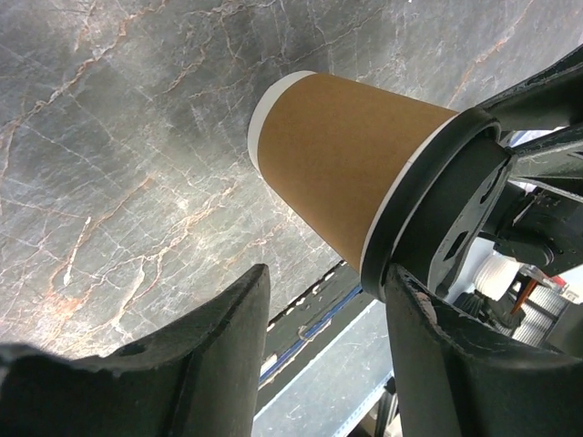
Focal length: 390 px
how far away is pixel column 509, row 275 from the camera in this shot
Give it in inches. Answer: Roughly 31.0 in from the viewpoint.
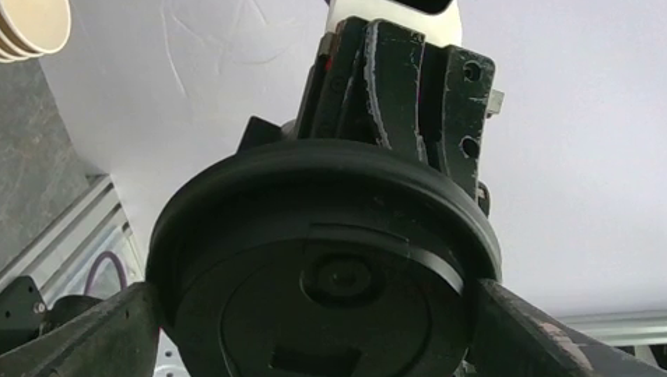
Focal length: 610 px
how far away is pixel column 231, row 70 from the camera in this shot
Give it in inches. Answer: Roughly 27.4 in from the viewpoint.
